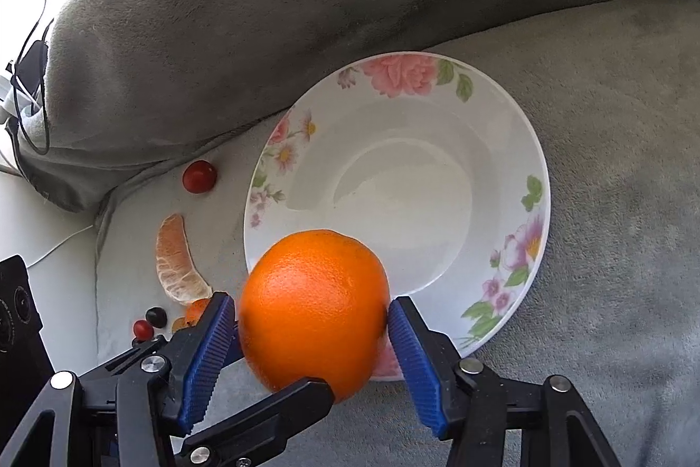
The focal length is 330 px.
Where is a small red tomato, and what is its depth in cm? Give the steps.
Position in the image: (200, 176)
Endpoints: (199, 160), (199, 193)
Apparent size = 193 - 160 = 33 px
Real size ~ 3.1 cm
Depth = focal length * real size / apparent size = 330 * 3.1 / 33 = 31.0 cm
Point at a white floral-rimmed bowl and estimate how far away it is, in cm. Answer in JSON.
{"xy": [406, 152], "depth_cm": 18.3}
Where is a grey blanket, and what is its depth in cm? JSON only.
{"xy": [218, 0], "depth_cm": 14.8}
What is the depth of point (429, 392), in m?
0.07
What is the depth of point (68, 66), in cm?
16.5
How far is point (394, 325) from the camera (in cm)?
10.8
